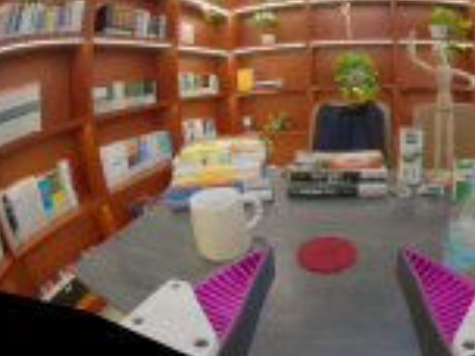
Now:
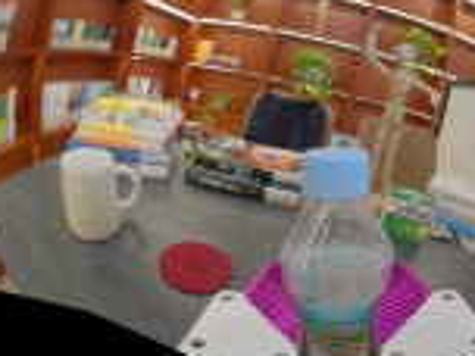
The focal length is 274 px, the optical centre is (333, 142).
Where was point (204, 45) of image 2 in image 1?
[244, 74]
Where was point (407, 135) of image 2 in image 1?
[459, 114]
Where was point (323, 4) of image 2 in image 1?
[345, 8]
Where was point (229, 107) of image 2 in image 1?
[284, 125]
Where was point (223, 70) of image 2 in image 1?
[269, 92]
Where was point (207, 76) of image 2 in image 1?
[255, 102]
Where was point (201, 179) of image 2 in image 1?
[302, 191]
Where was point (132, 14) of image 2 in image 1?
[167, 63]
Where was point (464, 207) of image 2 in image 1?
out of view
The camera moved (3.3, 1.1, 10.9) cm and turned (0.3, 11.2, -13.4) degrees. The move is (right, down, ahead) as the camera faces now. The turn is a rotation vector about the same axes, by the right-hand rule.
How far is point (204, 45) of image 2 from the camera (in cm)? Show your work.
Match in image 1: (244, 74)
Lens distortion: too large to triangulate
Depth by eye ≈ 221.6 cm
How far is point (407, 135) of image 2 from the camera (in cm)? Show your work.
Match in image 1: (459, 114)
Lens distortion: too large to triangulate
Depth by eye ≈ 122.6 cm
